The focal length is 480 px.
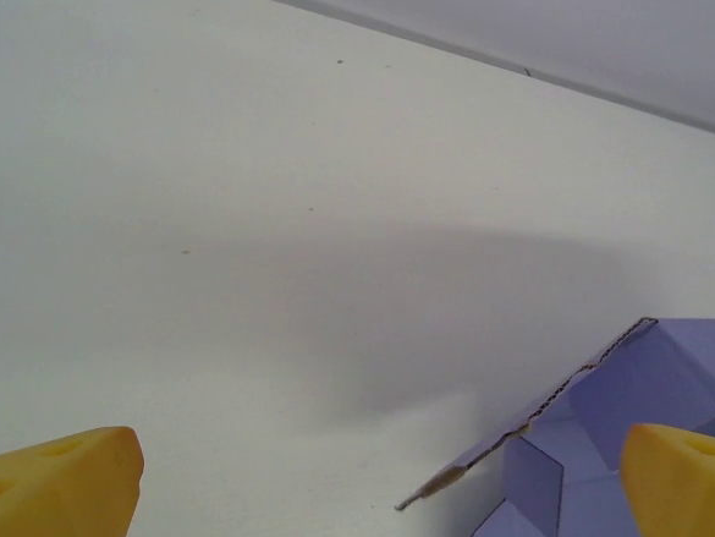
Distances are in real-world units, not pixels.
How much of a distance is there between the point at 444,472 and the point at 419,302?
105 millimetres

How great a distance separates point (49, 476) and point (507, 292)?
0.323 metres

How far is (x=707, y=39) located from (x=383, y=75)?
0.381m

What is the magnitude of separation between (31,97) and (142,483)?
223 millimetres

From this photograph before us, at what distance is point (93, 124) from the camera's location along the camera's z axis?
0.925ft

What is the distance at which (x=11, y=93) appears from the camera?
271 millimetres

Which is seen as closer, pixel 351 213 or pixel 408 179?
pixel 351 213

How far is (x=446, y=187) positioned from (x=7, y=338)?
29.5 centimetres

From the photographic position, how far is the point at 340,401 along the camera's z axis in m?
0.267

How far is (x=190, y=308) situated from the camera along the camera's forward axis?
257 millimetres

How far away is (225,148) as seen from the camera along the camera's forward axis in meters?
0.311

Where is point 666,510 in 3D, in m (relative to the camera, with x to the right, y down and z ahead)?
(0.052, 0.041, 0.079)

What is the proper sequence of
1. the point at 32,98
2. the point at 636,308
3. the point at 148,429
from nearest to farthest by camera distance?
the point at 148,429 → the point at 32,98 → the point at 636,308

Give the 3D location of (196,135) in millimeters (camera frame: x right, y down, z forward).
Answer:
(-103, -85, 307)

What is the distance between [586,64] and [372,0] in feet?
0.839

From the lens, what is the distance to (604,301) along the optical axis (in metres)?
0.392

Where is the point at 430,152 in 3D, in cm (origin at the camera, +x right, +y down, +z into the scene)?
(5.9, -9.4, 38.8)

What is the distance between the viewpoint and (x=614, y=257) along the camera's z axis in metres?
0.423

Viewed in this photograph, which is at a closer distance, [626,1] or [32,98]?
[32,98]

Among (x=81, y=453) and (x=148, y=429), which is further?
(x=148, y=429)

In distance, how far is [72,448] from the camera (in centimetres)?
8.1

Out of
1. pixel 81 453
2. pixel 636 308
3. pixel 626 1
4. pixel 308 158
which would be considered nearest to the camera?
pixel 81 453

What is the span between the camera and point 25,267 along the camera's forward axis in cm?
23.4
